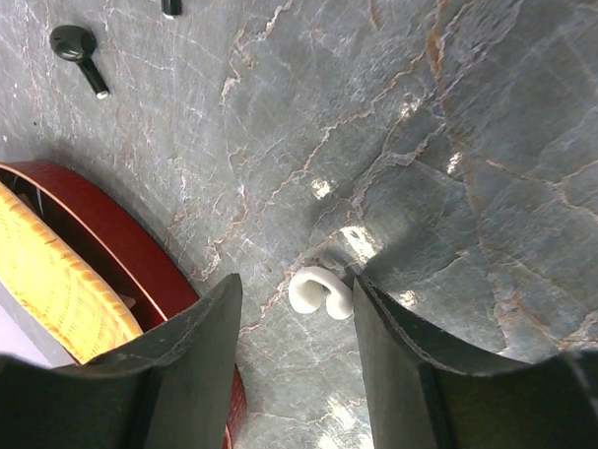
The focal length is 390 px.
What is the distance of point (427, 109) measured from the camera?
0.343 feet

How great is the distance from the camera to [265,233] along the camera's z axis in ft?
0.559

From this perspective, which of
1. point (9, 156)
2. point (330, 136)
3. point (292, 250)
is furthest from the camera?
point (9, 156)

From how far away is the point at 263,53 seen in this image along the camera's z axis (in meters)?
0.126

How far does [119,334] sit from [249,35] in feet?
0.902

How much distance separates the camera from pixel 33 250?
1.098 feet

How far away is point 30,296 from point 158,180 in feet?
0.945

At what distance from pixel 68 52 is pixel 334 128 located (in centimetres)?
12.9

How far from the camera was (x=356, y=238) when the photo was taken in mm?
142

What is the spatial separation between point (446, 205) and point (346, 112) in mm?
42

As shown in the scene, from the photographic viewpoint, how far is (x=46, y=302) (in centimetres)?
38.0

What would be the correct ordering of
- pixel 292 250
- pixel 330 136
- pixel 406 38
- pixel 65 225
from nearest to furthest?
1. pixel 406 38
2. pixel 330 136
3. pixel 292 250
4. pixel 65 225

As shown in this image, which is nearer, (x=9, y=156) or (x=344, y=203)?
(x=344, y=203)

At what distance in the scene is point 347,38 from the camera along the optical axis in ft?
0.354

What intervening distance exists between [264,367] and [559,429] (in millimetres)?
215

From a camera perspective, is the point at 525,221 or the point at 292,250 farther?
the point at 292,250

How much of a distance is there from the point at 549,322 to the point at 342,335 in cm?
8.5

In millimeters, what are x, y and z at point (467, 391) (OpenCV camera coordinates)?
(21, 21, 47)

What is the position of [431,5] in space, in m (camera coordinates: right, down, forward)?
(0.032, -0.053, 0.092)

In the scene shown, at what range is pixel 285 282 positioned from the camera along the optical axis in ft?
0.590

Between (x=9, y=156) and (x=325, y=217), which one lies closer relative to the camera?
(x=325, y=217)

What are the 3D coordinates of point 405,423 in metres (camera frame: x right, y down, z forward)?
(0.021, 0.039, 0.075)

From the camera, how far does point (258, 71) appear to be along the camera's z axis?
0.130m
